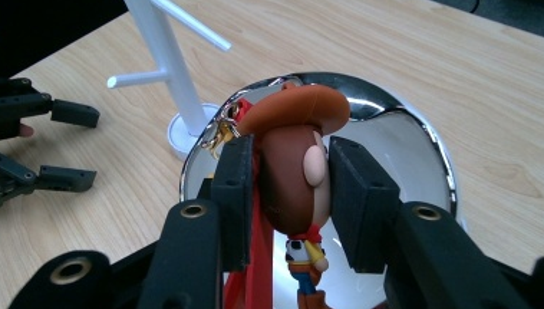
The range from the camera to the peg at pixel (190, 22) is 179 millimeters.
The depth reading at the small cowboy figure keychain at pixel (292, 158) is 93 millimeters.
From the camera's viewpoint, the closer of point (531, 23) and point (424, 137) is point (424, 137).
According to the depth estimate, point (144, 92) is 334 millimeters from the camera.
